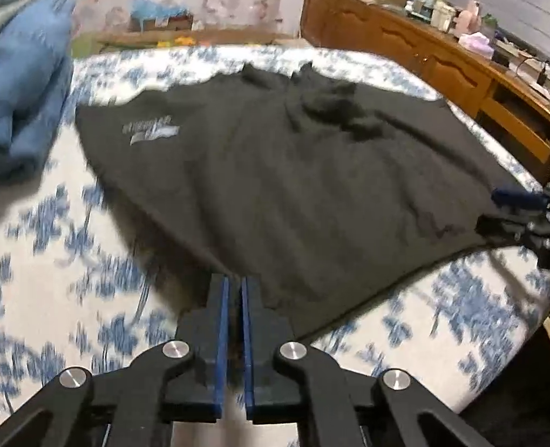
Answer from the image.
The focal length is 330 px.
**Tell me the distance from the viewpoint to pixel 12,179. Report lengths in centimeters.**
18 cm

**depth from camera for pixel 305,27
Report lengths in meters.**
2.06 m

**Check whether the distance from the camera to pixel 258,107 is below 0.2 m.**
no

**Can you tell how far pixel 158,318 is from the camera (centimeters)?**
15 cm

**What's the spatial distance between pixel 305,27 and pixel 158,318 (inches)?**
94 in

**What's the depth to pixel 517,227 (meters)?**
0.20 m

